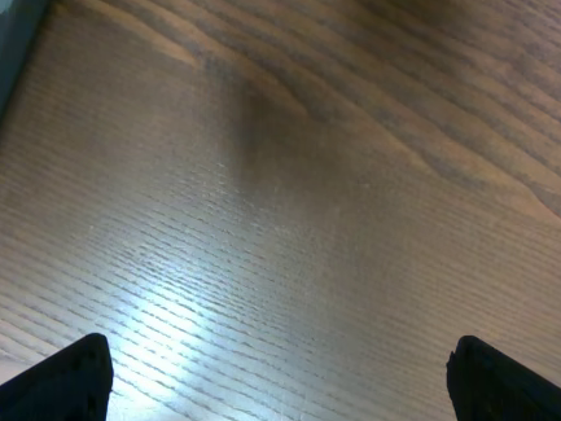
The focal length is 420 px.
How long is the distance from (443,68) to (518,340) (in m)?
0.160

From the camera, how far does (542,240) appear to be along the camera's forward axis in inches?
9.31

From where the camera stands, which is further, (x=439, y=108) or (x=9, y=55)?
(x=439, y=108)

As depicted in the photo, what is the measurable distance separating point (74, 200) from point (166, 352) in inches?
3.78

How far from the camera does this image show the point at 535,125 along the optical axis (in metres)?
0.231

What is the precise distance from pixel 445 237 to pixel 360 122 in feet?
0.259

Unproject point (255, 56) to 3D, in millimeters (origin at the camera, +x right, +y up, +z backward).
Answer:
(-13, 81, -220)

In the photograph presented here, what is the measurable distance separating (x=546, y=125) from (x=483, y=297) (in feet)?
0.333

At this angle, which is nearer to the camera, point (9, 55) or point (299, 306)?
point (9, 55)

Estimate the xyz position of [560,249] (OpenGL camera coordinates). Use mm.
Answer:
(159, -22, -238)

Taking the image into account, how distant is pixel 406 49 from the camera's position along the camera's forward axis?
0.224m

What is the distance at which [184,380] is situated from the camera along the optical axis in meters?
0.232

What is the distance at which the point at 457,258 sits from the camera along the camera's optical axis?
0.235m

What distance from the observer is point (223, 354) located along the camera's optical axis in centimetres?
23.2

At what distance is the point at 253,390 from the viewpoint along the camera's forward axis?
235mm

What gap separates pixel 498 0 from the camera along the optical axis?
0.224 meters

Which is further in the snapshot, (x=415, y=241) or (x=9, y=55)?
(x=415, y=241)

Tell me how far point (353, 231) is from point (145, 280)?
11.5 cm

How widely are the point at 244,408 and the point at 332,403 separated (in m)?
0.050

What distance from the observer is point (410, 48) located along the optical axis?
0.224 metres

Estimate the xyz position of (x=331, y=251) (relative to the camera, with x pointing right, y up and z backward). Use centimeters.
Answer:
(2.8, -2.3, -23.0)
